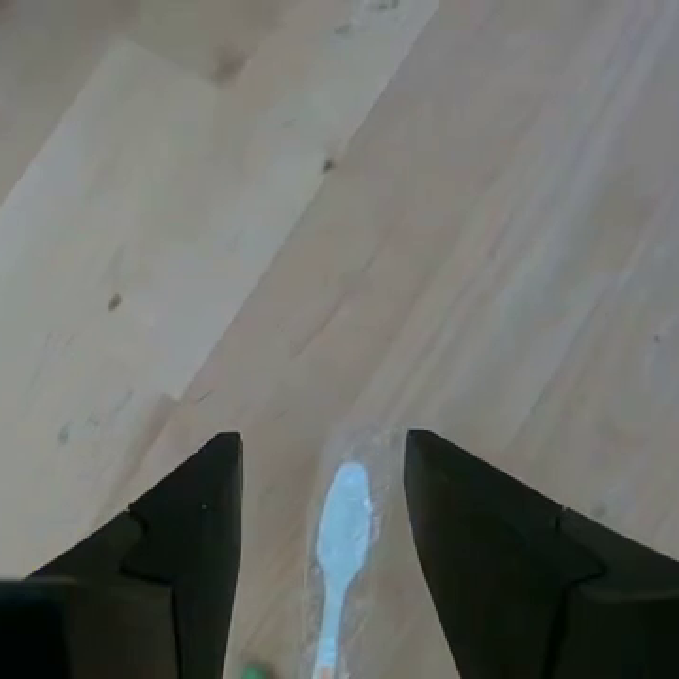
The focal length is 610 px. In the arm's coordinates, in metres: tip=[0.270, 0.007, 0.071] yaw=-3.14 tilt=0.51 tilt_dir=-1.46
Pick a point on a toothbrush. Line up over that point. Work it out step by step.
Toothbrush: pixel (338, 549)
Where the gripper would land: (312, 447)
Offset right in the image ~ 0.008 m
Offset up in the image ~ -0.031 m
Image right, in the arm's axes = (cos(yaw), sin(yaw)) = (cos(-3.14), sin(-3.14)) = (-1.000, -0.002)
Image up, in the arm's axes = (-sin(yaw), cos(yaw)) = (0.002, -1.000)
Move = offset right * image right + offset up * image up = 0.008 * (-1.000, -0.002) + (-0.031) * (0.002, -1.000) = (-0.008, 0.031) m
Target = tip + move = (0.270, 0.007) + (-0.008, 0.031) = (0.262, 0.038) m
Distance to move = sqrt((-0.008)**2 + 0.031**2) = 0.032 m
Lined up before moving (within 0.02 m)? 0.032 >= 0.02, so no
